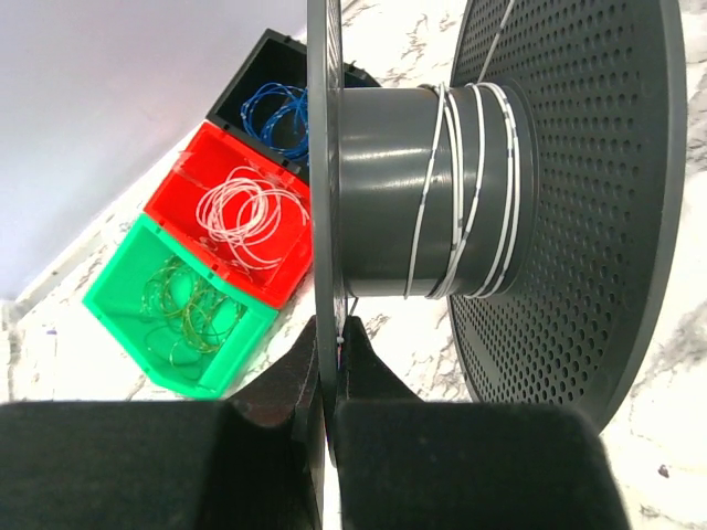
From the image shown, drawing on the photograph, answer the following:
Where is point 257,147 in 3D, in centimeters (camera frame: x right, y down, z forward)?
(-10.0, -12.4, 43.5)

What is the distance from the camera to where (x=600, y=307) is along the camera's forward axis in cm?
10.9

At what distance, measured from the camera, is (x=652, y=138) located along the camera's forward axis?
0.091m

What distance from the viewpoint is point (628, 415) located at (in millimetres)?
357

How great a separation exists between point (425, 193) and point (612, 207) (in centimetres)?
5.4

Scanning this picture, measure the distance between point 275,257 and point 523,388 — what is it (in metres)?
0.375

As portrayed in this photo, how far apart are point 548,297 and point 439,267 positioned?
3.7 centimetres

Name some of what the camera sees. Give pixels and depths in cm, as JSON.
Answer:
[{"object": "spool", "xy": [387, 189], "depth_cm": 14.0}, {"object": "red bin", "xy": [177, 190], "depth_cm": 47.5}, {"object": "green bin", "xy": [238, 353], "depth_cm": 44.3}, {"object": "black bin", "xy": [238, 82], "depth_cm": 46.5}]

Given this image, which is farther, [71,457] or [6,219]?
[6,219]

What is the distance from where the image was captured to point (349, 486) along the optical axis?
0.030m

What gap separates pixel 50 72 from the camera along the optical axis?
0.431m

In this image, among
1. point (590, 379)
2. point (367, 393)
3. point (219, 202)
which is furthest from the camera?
point (219, 202)

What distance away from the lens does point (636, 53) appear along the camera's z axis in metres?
0.095

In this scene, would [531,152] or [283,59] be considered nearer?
[531,152]

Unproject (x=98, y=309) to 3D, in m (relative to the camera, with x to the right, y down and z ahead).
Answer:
(-0.277, 0.042, 0.460)

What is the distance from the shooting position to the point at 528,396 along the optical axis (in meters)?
0.144

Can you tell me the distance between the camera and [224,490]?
0.038 meters

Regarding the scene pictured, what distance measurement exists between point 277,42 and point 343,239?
39.9 cm
